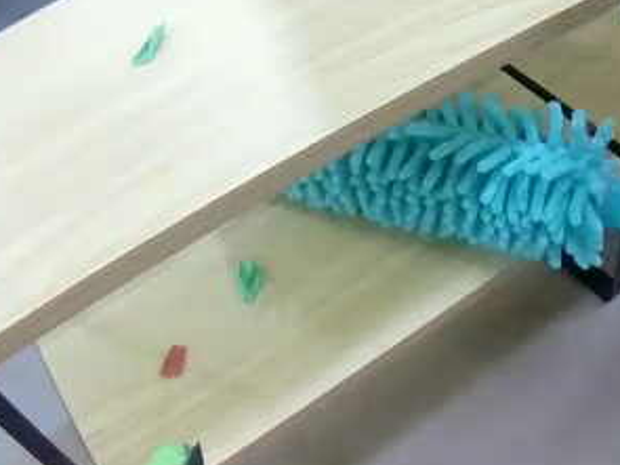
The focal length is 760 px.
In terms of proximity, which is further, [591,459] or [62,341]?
[591,459]

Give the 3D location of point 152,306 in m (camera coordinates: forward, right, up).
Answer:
(0.491, -0.104, -0.047)

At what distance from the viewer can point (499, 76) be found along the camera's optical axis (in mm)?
577

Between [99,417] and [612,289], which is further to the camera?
[612,289]

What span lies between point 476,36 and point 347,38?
0.189 ft

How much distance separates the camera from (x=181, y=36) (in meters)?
0.36

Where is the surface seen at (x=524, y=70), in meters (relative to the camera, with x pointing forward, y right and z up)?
(0.573, 0.166, 0.128)

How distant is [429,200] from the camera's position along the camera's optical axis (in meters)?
0.43

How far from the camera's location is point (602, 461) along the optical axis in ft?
1.74

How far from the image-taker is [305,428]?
23.35 inches

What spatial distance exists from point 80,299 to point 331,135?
116 millimetres

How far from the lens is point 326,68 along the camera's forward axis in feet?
1.07

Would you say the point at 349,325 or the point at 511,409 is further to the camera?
the point at 511,409

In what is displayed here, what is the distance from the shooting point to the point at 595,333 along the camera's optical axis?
598 millimetres

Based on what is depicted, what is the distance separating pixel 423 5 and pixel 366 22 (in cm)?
2.8

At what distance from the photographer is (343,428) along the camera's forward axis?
58.7 centimetres

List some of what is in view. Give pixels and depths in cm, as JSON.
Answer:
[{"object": "top board", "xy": [148, 49], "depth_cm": 35.7}]

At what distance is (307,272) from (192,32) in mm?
185
